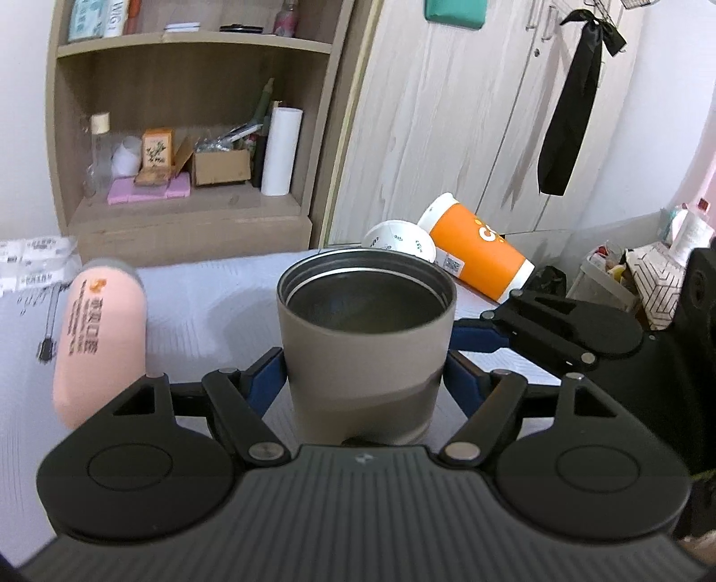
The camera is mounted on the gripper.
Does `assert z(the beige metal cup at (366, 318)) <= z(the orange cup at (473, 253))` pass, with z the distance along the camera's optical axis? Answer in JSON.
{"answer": "yes"}
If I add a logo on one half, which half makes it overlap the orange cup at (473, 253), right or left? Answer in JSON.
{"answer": "right"}
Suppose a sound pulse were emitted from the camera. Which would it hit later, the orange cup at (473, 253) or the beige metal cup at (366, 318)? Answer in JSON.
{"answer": "the orange cup"}
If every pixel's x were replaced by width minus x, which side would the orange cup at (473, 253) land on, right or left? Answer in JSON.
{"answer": "left"}
